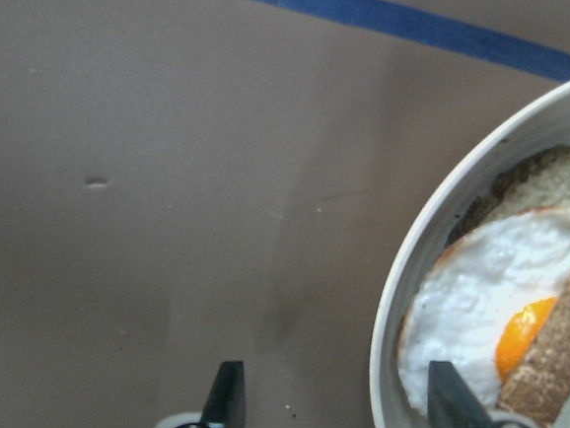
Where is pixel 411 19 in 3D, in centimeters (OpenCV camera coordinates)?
(4.2, -6.4, 14.9)

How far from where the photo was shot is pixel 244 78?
0.149 m

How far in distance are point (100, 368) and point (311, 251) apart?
0.089 m

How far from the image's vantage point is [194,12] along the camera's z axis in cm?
14.4

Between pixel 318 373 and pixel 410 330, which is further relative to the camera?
pixel 318 373

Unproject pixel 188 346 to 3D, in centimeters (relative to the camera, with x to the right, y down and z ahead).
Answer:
(-3.6, 4.9, 17.0)

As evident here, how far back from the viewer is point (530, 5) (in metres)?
0.151

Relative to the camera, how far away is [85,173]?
153 mm

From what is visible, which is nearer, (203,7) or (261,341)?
(203,7)

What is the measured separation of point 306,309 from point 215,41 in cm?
9.8

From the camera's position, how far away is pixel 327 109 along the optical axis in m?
0.154

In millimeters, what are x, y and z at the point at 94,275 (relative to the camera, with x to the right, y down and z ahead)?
(-66, 21, 161)

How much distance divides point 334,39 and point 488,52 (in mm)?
53

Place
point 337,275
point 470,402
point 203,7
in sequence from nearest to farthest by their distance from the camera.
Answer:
point 470,402
point 203,7
point 337,275

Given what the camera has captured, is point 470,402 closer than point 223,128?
Yes

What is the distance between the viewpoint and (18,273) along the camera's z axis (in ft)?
0.520

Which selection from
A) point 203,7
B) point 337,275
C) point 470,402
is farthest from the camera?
point 337,275

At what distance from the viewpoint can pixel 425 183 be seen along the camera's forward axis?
0.531ft

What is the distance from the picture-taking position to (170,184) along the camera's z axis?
0.510 feet

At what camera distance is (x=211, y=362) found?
0.565 feet

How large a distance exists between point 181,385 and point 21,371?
5.7 centimetres

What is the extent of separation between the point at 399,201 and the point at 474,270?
0.115ft

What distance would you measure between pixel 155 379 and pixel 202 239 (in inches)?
2.27
